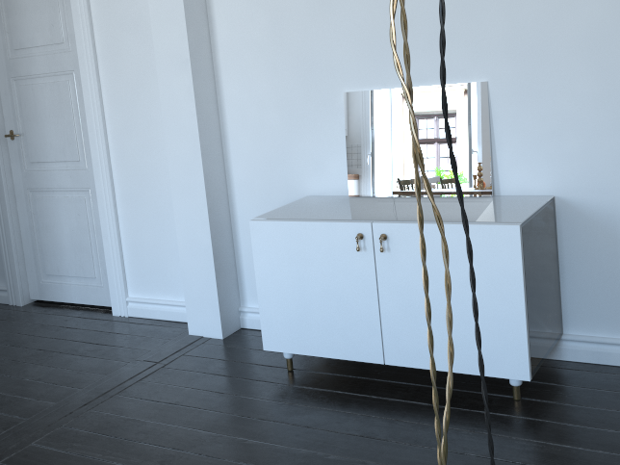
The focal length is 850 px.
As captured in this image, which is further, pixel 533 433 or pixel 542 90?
pixel 542 90

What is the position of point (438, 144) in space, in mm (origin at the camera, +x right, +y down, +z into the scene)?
(578, -399, 3871)

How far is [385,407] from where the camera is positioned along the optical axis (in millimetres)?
3527

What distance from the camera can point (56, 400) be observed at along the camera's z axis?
3.88 metres

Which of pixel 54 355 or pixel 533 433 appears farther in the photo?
pixel 54 355

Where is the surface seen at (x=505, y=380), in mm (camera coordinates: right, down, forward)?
(816, 616, 3695)

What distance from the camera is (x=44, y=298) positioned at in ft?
18.0

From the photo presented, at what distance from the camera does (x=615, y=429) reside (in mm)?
3196

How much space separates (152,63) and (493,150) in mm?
1924

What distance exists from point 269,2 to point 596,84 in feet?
5.21

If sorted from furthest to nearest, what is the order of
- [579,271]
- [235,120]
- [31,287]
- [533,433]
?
[31,287] → [235,120] → [579,271] → [533,433]

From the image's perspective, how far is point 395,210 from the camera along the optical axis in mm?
7396

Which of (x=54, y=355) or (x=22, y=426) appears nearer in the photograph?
(x=22, y=426)

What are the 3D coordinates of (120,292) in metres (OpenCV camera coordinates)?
(-1.13, 0.36, 5.03)

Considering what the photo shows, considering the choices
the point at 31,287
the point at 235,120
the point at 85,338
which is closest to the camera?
the point at 235,120

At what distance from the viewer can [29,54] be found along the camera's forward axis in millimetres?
5068

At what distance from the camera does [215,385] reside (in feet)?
12.8

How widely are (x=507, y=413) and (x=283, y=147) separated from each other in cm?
169

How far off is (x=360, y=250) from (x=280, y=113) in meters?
1.02

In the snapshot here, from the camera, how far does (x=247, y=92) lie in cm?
432

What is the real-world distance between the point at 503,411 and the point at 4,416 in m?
2.13

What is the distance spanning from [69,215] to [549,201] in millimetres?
3090

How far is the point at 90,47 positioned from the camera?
4714 mm
